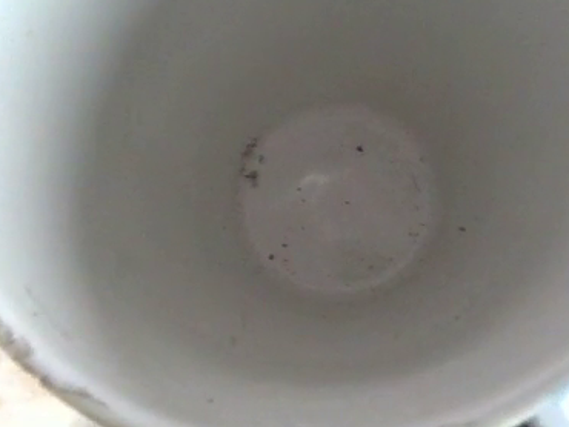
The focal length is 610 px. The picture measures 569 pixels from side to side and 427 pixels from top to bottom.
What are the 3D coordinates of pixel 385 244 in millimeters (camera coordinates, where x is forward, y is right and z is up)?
(133, 22, -7)

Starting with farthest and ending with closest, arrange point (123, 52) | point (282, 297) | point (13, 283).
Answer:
point (282, 297) > point (123, 52) > point (13, 283)

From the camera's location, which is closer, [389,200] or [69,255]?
[69,255]

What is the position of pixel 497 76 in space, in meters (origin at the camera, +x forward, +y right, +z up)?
(0.102, 0.036, 0.024)

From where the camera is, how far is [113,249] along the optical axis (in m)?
0.091

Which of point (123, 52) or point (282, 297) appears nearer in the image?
point (123, 52)

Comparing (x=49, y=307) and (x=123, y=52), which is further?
(x=123, y=52)

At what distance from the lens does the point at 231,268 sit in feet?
0.395

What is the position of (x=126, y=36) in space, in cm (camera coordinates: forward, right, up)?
(9.6, -2.5, 2.8)

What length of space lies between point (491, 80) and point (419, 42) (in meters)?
0.017

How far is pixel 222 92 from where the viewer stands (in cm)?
12.3

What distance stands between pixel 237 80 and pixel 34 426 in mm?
462

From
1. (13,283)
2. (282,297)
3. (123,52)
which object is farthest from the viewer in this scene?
(282,297)

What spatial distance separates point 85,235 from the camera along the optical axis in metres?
0.085

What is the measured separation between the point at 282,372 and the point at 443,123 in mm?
67

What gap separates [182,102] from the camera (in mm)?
115

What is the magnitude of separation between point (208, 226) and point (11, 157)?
0.053 metres

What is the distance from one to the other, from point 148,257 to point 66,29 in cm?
3.6

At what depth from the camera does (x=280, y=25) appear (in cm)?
11.6

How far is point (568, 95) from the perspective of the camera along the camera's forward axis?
0.279 ft

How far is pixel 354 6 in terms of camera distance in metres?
0.113

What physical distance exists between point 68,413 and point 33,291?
519 millimetres

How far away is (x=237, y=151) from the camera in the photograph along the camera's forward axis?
0.136 meters
